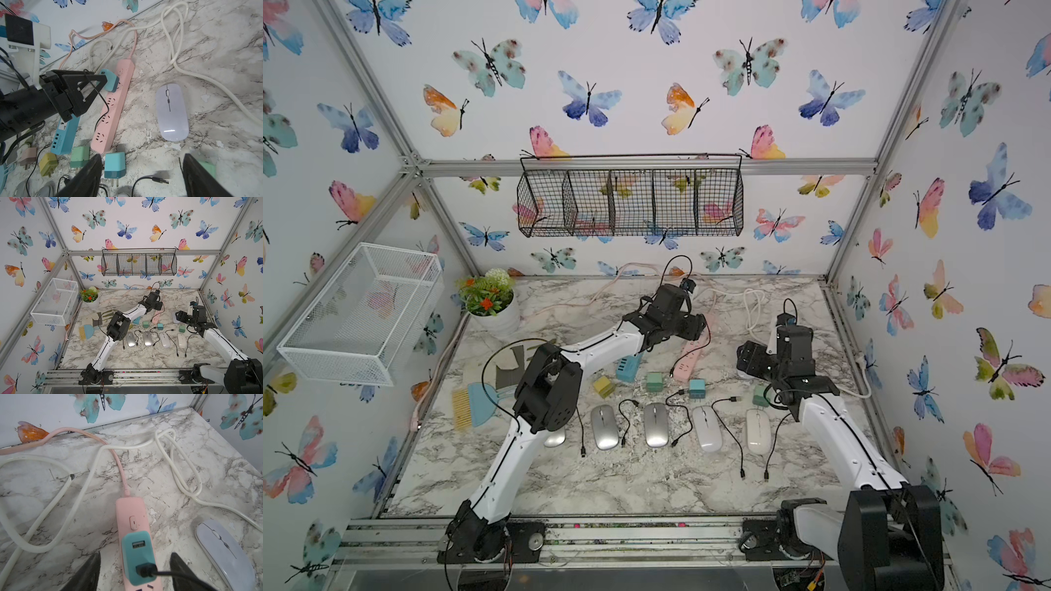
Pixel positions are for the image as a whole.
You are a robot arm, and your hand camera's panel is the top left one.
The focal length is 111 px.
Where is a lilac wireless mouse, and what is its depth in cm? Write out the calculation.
Position in the image: (171, 110)
Edge pixels: (156, 115), (186, 110)
Apparent size = √((186 - 156)² + (115 - 110)²) = 30 px
Actual size ≈ 5.7 cm
Distance = focal length × actual size / apparent size = 111 × 5.7 / 30 = 21.1 cm
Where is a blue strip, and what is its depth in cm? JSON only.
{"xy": [65, 135], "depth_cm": 31.1}
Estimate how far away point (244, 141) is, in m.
0.178
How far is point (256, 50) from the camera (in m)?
0.207
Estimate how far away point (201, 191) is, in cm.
6.9
